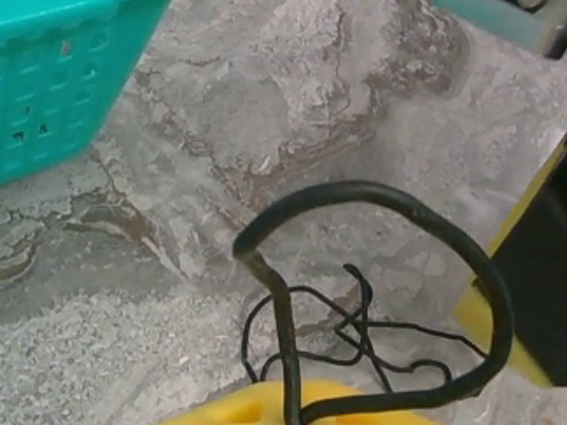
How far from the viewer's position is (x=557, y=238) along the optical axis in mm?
169

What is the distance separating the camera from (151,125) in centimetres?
27.9

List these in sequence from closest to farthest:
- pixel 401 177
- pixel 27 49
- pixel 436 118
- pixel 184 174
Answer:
pixel 27 49
pixel 184 174
pixel 401 177
pixel 436 118

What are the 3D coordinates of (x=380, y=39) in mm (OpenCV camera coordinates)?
(52, -93, 362)

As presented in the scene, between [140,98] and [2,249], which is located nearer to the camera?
[2,249]

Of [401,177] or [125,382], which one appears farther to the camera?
[401,177]

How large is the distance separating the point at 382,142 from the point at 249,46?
0.266 feet

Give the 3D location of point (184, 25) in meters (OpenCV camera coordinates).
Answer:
(-0.048, -0.091, 0.328)

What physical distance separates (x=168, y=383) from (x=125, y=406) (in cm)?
1.5

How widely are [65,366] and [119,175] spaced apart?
7.9 cm

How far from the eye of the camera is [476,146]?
0.325 m

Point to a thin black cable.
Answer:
(482, 289)

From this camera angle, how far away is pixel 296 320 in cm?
23.8

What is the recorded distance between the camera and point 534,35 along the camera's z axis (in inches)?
6.58

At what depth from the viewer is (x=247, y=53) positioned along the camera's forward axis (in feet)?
1.068

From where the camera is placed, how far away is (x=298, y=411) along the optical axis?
0.081 meters

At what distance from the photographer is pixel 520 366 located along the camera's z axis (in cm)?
19.3

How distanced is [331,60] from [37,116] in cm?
17.1
